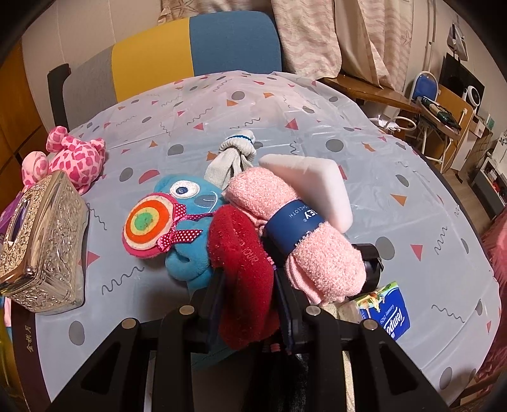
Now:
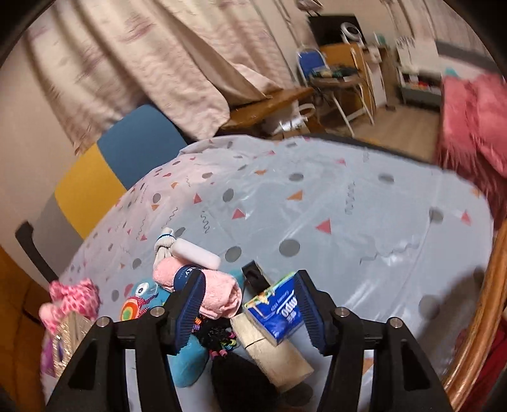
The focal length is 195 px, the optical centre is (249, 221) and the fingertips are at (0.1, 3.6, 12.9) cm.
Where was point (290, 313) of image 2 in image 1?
[391, 333]
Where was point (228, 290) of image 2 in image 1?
[362, 279]
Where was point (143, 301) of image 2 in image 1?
[185, 212]
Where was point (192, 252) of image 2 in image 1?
[334, 188]
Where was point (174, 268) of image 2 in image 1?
[282, 194]
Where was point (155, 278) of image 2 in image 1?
[235, 189]
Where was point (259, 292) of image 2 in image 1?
[370, 291]
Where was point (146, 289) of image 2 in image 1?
[193, 193]
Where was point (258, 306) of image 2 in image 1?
[371, 311]
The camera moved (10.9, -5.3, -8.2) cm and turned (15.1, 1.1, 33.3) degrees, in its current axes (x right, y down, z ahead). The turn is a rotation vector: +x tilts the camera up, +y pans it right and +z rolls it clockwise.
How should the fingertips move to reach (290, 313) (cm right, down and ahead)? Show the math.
Match in image 1: (391, 333)
Lens distortion: too large to triangulate
Depth ≈ 17.2 cm
Right of the camera ≈ 4.0 cm
Down from the camera ≈ 9.0 cm
From the fingertips = (right, down, depth) − fingertips = (4.0, 9.0, 17.2) − (0.1, 3.6, 12.9) = (3.9, 5.4, 4.3) cm
Between the fingers? no
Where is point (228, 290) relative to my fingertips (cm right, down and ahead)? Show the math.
Match in image 1: (362, 279)
Lens distortion: too large to triangulate
Depth ≈ 18.7 cm
Right of the camera ≈ -2.0 cm
Down from the camera ≈ 7.0 cm
From the fingertips = (right, down, depth) − fingertips = (-2.0, 7.0, 18.7) − (0.1, 3.6, 12.9) = (-2.1, 3.4, 5.8) cm
Between the fingers? no
